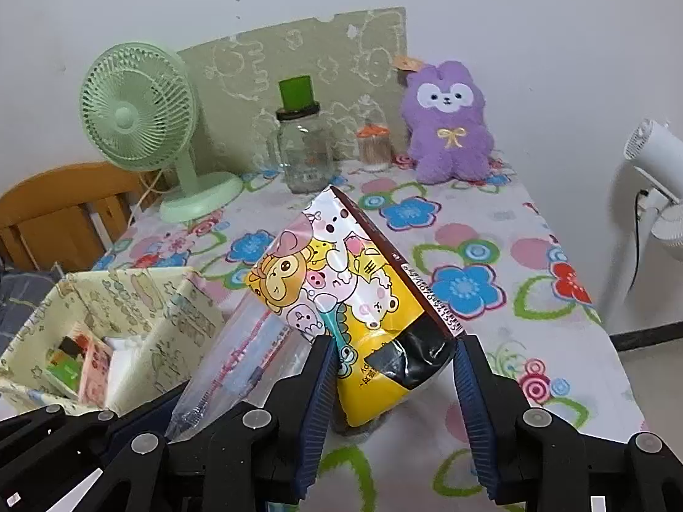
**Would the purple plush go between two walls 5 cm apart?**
no

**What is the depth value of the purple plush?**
57.4 cm

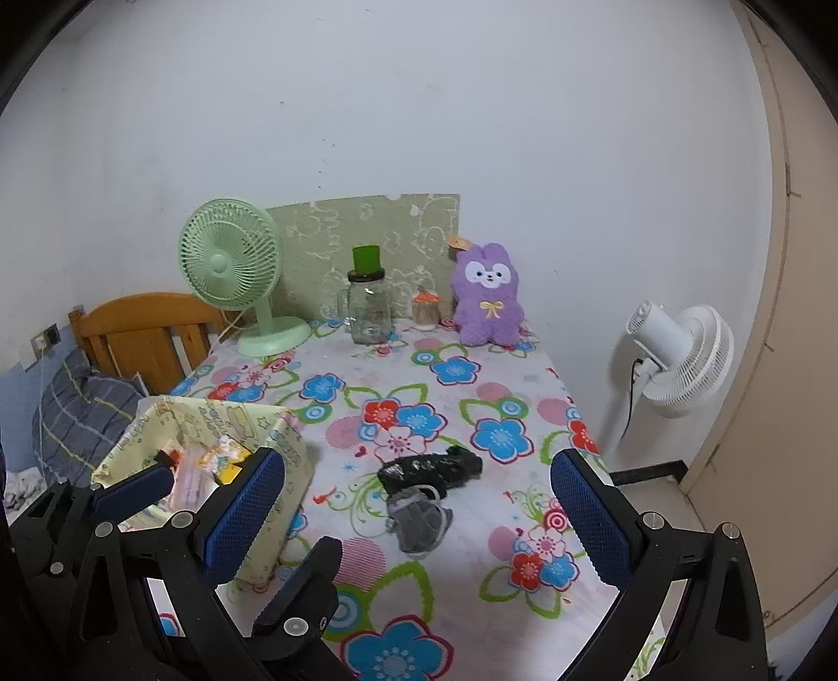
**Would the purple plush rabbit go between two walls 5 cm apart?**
no

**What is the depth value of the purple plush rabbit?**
60.8 cm

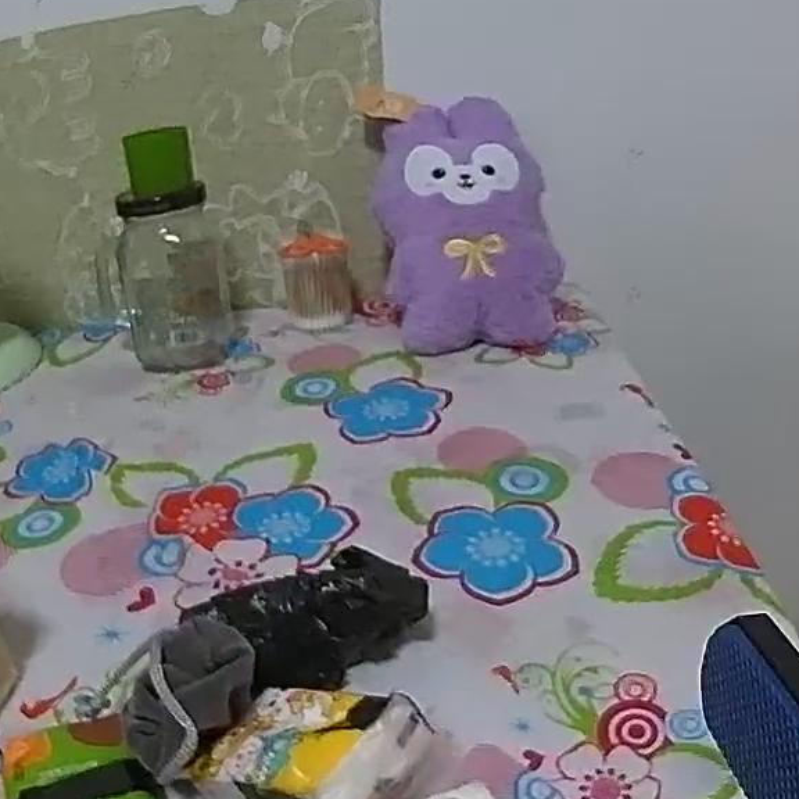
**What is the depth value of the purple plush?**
65.7 cm

